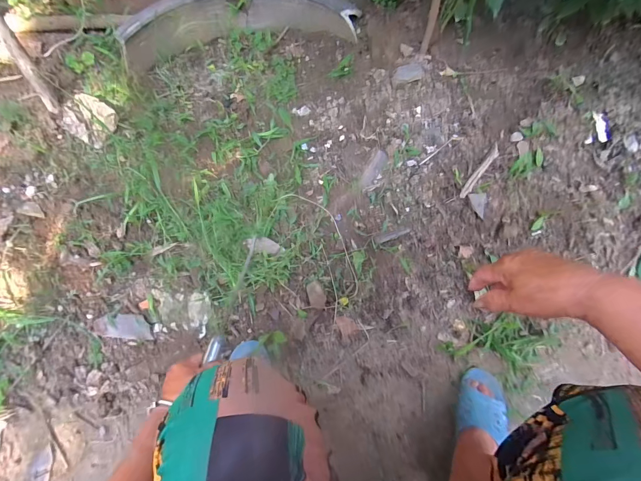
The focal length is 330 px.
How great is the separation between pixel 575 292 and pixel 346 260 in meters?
0.422

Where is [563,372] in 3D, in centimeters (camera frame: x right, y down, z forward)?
(49.7, 27.0, 66.9)

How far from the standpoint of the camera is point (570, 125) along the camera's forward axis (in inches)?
27.62

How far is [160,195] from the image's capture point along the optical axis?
0.667 metres

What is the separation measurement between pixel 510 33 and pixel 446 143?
35.2cm

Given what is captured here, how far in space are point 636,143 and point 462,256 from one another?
45.1 centimetres

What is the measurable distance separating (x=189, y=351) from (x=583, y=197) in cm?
89.3

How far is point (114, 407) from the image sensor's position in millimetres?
625

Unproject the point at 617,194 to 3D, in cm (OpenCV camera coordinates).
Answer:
(65.7, -10.2, 72.3)

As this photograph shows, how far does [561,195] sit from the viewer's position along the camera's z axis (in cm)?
70.9

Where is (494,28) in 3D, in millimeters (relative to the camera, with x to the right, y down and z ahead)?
(415, -503, 778)

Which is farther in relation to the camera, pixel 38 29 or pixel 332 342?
pixel 38 29

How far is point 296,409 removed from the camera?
0.272m

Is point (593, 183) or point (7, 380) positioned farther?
point (593, 183)

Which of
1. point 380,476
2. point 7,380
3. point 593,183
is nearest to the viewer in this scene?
point 380,476

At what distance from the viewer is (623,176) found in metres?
0.711

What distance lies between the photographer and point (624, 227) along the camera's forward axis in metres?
0.725

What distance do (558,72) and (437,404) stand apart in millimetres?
784

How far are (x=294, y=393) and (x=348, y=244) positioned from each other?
429 mm

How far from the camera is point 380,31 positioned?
76.8 centimetres

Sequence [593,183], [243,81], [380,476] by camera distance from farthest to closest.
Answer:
[243,81]
[593,183]
[380,476]

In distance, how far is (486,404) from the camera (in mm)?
604
